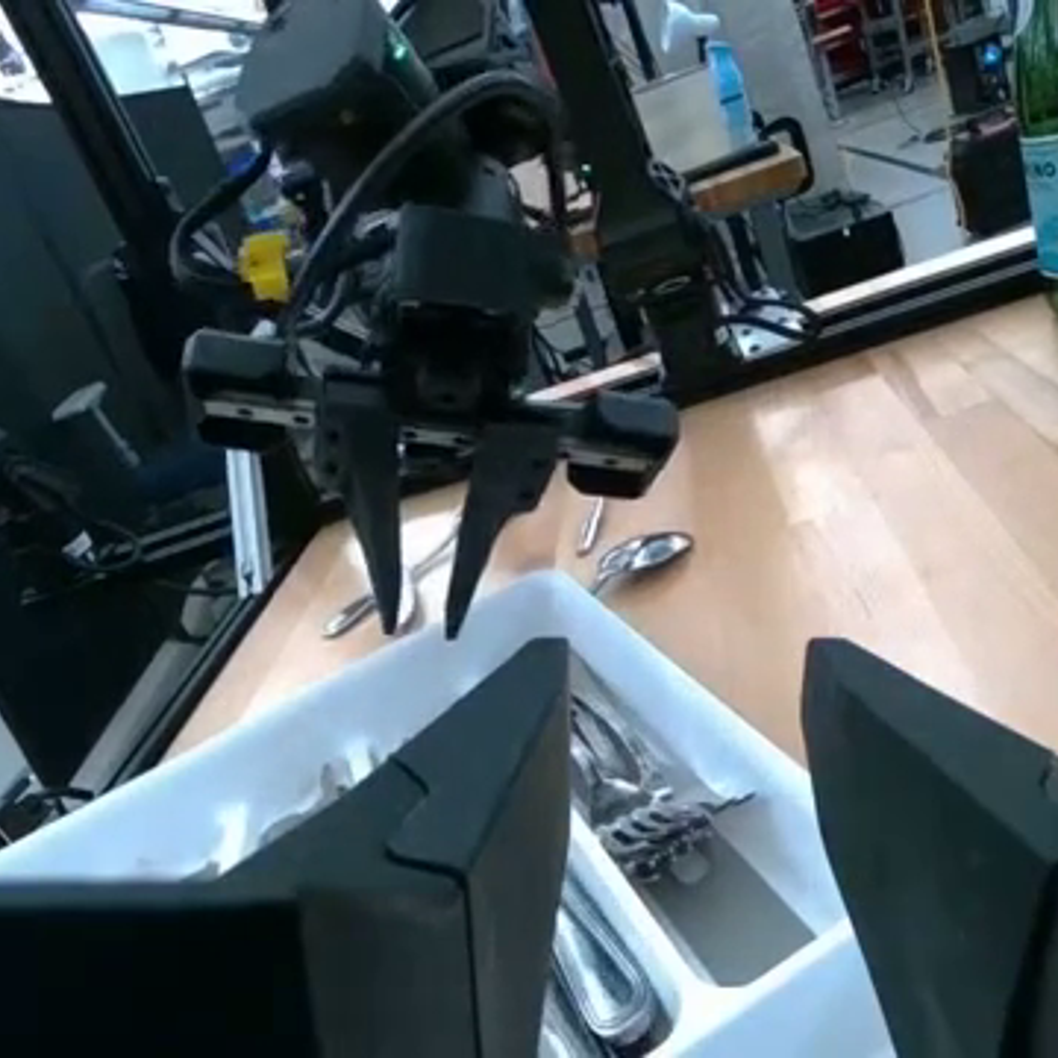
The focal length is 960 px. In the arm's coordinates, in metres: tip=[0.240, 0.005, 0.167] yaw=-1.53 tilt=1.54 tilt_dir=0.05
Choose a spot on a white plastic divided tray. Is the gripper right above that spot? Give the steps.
White plastic divided tray: pixel (794, 1009)
Where the gripper would land: below the image
Error right in the image ≈ -0.010 m
Error up in the image ≈ 0.076 m
Image right, in the arm's axes = (cos(yaw), sin(yaw)) = (cos(-1.53), sin(-1.53)) = (0.041, -0.999)
Image up, in the arm's axes = (-sin(yaw), cos(yaw)) = (0.999, 0.041)
Move = error right × image right + error up × image up = -0.010 × (0.041, -0.999) + 0.076 × (0.999, 0.041) = (0.076, 0.013) m
Goal = tip + move = (0.240, 0.005) + (0.076, 0.013) = (0.316, 0.018) m
Length of the move = √(0.076² + 0.013²) = 0.077 m
Lined up (within 0.02 m)? 0.077 ≥ 0.02, so no
